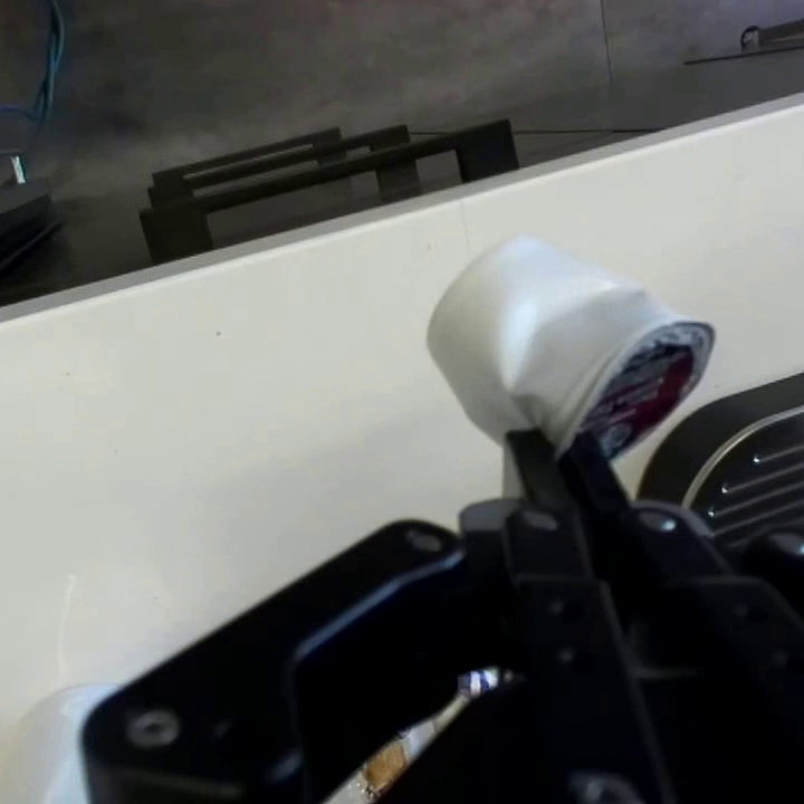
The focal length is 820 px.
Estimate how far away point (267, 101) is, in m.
1.169
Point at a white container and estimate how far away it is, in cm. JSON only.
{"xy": [568, 359], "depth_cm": 16.1}
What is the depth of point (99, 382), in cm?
35.0
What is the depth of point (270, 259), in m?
0.353
